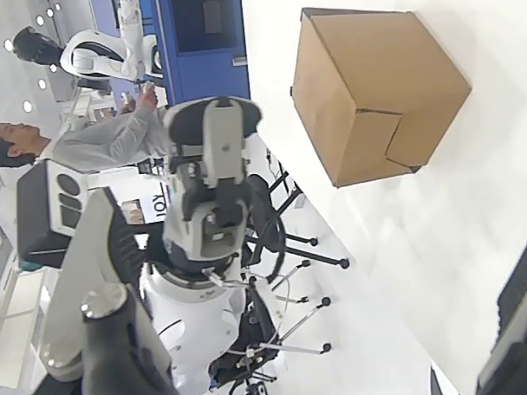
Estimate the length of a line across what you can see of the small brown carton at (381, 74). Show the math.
Real span ≈ 11.7 cm
Edges: (377, 180), (384, 11)
Span in pixels = √((384 - 377)² + (180 - 11)²) = 169 px
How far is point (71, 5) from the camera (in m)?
5.892
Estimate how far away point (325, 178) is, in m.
0.505
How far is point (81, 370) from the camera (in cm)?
7.8
